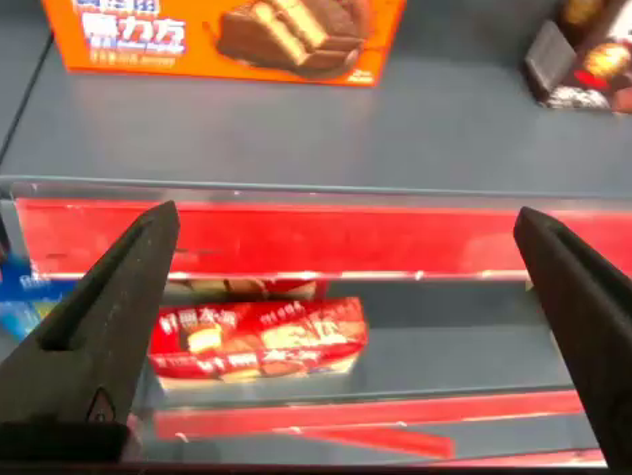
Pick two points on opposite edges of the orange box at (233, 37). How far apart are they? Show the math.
Real size: about 17.4 cm
Opposite edges: (55, 37), (392, 37)
Apparent size = 392 - 55 = 337 px
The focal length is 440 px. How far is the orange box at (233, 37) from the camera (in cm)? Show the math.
Depth = focal length * real size / apparent size = 440 * 17.4 / 337 = 22.7 cm
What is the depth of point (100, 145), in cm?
21.2
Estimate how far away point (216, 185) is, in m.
0.207
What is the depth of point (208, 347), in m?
0.467
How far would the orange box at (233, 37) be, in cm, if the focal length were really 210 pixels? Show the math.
Depth = focal length * real size / apparent size = 210 * 17.4 / 337 = 10.8 cm
